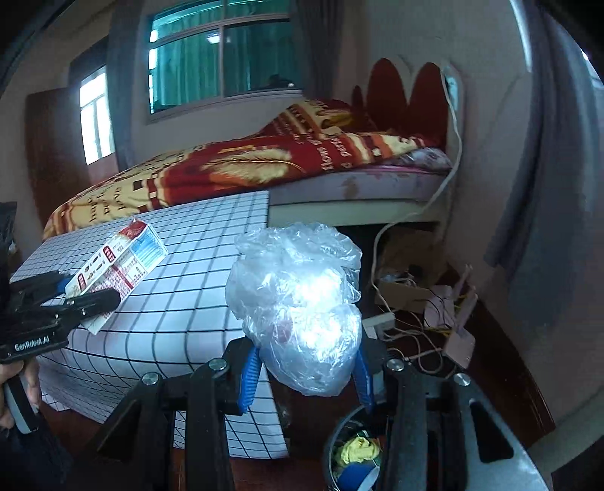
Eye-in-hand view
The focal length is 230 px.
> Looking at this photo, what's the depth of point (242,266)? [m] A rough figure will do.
0.11 m
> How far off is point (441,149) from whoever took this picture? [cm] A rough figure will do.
72 cm
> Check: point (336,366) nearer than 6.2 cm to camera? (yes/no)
no
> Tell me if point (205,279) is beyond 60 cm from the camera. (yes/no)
no
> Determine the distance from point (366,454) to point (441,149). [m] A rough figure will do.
1.01 m
